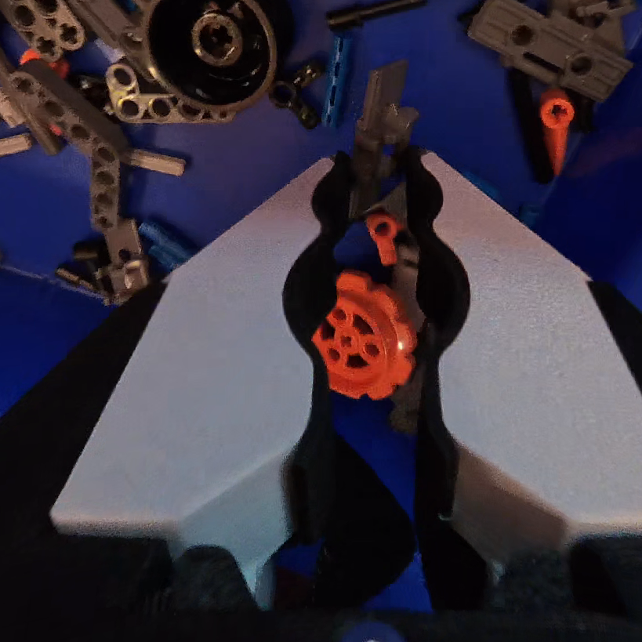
> Pixel (114, 232) or pixel (157, 337), farther from camera?
pixel (114, 232)
> Does pixel (73, 267) appear closer to the camera than pixel (158, 157) in this picture? Answer yes or no.
no
> Looking at this photo, is pixel (557, 51) or pixel (97, 414) farther from where the picture was taken?
pixel (557, 51)
> Could you work out the distance between pixel (97, 414) and pixel (73, 267)?
about 13.9 cm
